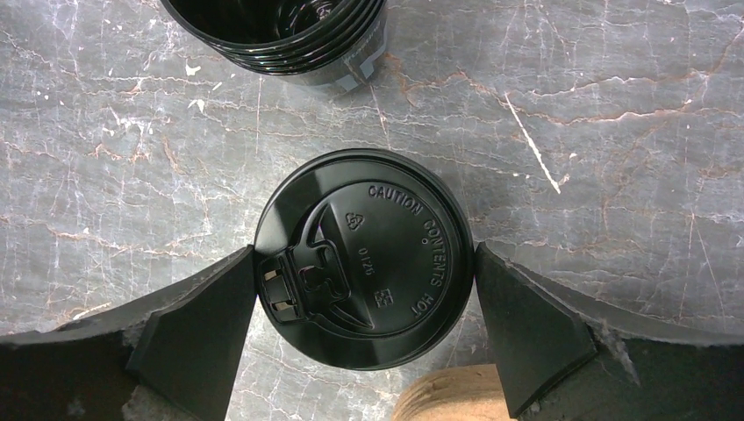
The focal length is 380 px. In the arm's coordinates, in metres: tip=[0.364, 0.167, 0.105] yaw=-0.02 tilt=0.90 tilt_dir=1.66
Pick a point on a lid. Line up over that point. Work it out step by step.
Lid: at (362, 259)
Where the gripper would land: (366, 254)
Offset right in the picture ≈ 0.000 m
Offset up in the picture ≈ -0.001 m
Picture right, in the arm's axes = (cos(yaw), sin(yaw)) = (cos(-0.02), sin(-0.02)) = (1.000, -0.020)
Picture up, in the arm's axes = (-sin(yaw), cos(yaw)) = (0.020, 1.000)
Move = offset right × picture right + offset up × picture up = 0.000 × (1.000, -0.020) + (-0.001) × (0.020, 1.000) = (0.000, -0.001) m
Target = tip + move = (0.364, 0.167) + (0.000, -0.001) = (0.364, 0.166) m
Distance to move = √(0.000² + (-0.001)²) = 0.001 m
Lined up to begin with (within 0.02 m)? 0.001 < 0.02, so yes
